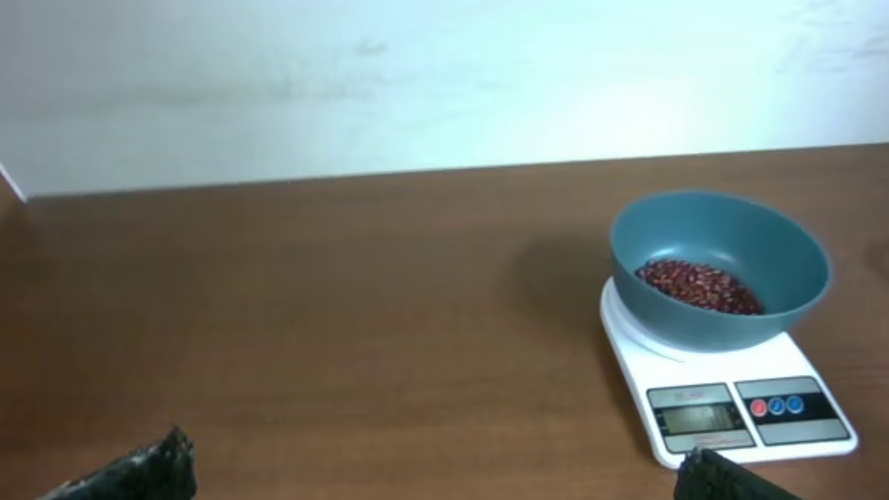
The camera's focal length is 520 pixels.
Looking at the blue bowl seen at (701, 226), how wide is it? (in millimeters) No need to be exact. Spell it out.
one hundred sixty-three millimetres
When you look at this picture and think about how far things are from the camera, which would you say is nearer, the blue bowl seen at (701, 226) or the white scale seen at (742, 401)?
the white scale
